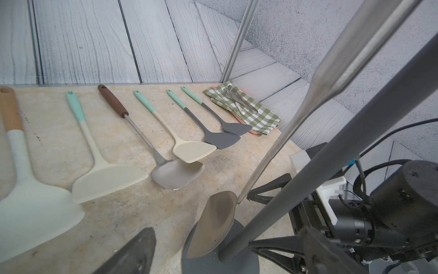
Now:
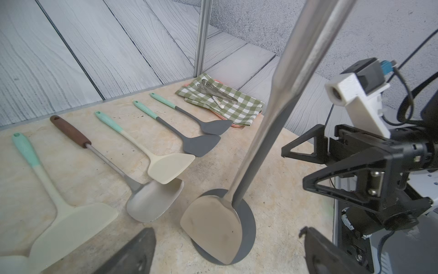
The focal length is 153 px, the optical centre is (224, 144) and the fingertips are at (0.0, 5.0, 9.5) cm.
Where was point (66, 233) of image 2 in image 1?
[100, 182]
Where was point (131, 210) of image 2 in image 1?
[156, 178]
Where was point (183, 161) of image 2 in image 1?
[206, 149]
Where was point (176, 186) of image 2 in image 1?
[196, 168]
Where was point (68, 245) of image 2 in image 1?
[100, 190]
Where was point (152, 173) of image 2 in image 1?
[177, 152]
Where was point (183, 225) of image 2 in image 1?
[198, 204]
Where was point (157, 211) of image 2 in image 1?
[178, 184]
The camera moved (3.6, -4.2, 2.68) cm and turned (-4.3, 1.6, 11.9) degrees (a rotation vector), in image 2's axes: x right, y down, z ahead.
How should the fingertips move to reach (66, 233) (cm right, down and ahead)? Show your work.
Match in image 1: (100, 182)
Lens distortion: small
Without the rotation = (100, 182) rotated by (4.3, -1.6, -11.9) degrees = (105, 196)
Parallax in x = 105 - 66 = 39 px
Pixels from centre = 105 - 224 = -119 px
Depth = (focal length * move right - pixels from centre * move ahead) / parallax = (153 * 3.6 - (-119) * 2.68) / 39 = (550.8 - (-318.92)) / 39 = 869.72 / 39 = 22.3 cm
Right of the camera ~ -23.1 cm
Down from the camera ~ 12.1 cm
Offset = (right, down, depth) - fingertips = (-23.1, 12.1, 22.3) - (0.0, 5.0, 9.5) = (-23.1, 7.1, 12.8) cm
Between the fingers? no
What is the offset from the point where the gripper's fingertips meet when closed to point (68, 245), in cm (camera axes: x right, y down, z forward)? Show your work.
Match in image 1: (100, 190)
Lens distortion: small, but non-square pixels can throw off triangulation
Estimated depth ~ 20.9 cm
Right of the camera ~ -21.4 cm
Down from the camera ~ 12.8 cm
Offset = (right, down, depth) - fingertips = (-21.4, 12.8, 20.9) - (0.0, 5.0, 9.5) = (-21.4, 7.8, 11.4) cm
Between the fingers? no
